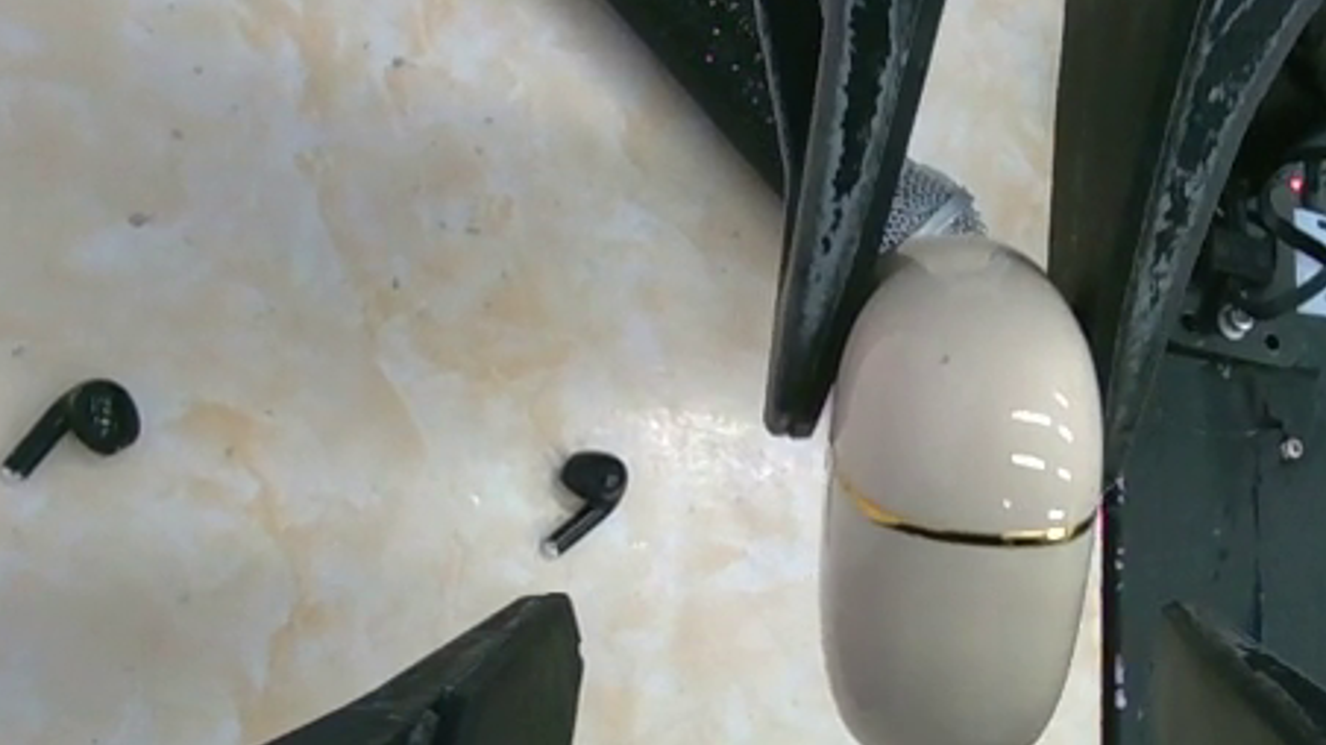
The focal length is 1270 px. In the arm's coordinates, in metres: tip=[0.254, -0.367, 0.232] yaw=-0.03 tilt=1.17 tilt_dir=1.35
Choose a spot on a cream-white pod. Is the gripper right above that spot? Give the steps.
Cream-white pod: pixel (963, 505)
Where the gripper would land: (853, 639)
Offset right in the picture ≈ -0.015 m, ignoring height (the point only appears right of the landing spot because of the viewpoint)
Offset up in the picture ≈ 0.003 m
Picture right, in the arm's axes = (cos(yaw), sin(yaw)) = (cos(-0.03), sin(-0.03)) = (1.000, -0.030)
Picture up, in the arm's axes = (-sin(yaw), cos(yaw)) = (0.030, 1.000)
Move = offset right × picture right + offset up × picture up = -0.015 × (1.000, -0.030) + 0.003 × (0.030, 1.000) = (-0.015, 0.003) m
New position = tip + move = (0.254, -0.367) + (-0.015, 0.003) = (0.239, -0.364) m
Distance to move = √((-0.015)² + 0.003²) = 0.015 m
Lined up (within 0.02 m)? 0.015 < 0.02, so yes
